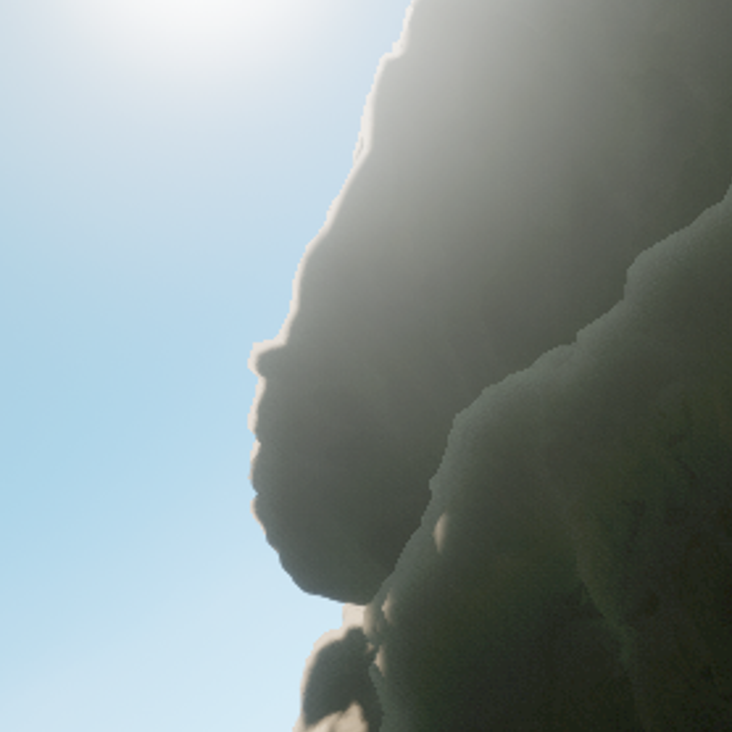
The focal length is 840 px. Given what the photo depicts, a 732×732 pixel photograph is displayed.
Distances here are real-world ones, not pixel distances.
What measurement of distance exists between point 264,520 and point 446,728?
33.3 meters

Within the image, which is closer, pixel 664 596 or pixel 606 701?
pixel 664 596

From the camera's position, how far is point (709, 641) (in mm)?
17505

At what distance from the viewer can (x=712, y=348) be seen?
20836 millimetres

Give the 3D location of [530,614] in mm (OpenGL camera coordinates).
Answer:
(4315, -6539, -21329)

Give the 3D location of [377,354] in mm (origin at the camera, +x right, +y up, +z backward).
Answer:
(867, 522, -43997)

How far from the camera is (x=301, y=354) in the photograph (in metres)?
48.7

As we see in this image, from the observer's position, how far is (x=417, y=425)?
146 ft

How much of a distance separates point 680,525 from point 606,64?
1174 inches

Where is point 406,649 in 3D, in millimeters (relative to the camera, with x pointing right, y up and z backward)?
(1135, -7483, -22033)

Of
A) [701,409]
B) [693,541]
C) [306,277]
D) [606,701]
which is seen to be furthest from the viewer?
[306,277]

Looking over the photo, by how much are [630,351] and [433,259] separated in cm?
1982

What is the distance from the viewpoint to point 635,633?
1864cm

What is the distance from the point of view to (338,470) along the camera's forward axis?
1883 inches

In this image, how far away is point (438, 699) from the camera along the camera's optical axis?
2113 centimetres

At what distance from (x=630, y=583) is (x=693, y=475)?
2950mm

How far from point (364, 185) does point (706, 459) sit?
2838cm

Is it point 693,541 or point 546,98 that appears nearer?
point 693,541

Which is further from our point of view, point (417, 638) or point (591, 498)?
point (417, 638)

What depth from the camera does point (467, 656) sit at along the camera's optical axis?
20987 mm

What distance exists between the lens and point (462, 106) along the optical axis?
1613 inches

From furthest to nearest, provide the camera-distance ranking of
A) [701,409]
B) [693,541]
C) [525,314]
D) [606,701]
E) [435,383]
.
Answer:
[435,383] → [525,314] → [606,701] → [701,409] → [693,541]

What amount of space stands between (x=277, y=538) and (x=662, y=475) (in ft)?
121
